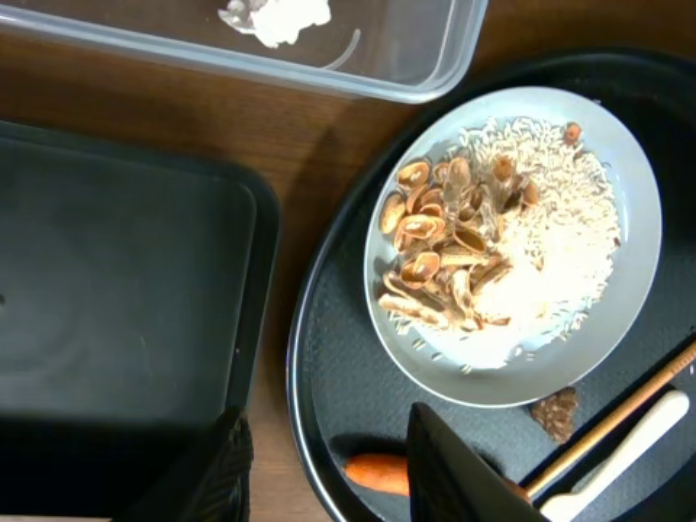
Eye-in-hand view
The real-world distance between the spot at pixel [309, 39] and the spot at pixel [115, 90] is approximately 0.10 m.
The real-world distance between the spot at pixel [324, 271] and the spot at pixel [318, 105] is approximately 0.09 m.
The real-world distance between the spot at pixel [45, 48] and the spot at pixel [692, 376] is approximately 0.45 m.
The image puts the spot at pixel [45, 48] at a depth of 0.22 m.
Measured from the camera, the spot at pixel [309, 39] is 0.25 m away.
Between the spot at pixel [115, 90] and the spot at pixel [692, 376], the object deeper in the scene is the spot at pixel [692, 376].
